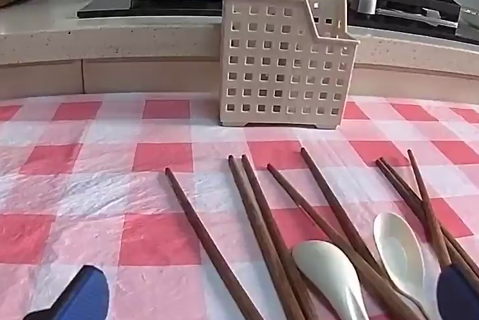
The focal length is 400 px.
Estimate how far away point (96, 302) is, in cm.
9.8
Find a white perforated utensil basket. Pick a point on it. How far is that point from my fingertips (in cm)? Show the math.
Where the fingertips would meet: pixel (272, 261), depth ≈ 13.1 cm
White perforated utensil basket: pixel (287, 46), depth ≈ 40.2 cm
Ahead = object depth − fingertip depth = 40.2 − 13.1 = 27.1 cm
Right of the fingertips ≈ 1.5 cm
Down from the fingertips ≈ -15.2 cm
Total distance = √(ahead² + right² + down²) = √(27.1² + 1.5² + (-15.2)²) = 31.1 cm
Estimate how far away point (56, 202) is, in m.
0.287
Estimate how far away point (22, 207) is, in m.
0.274
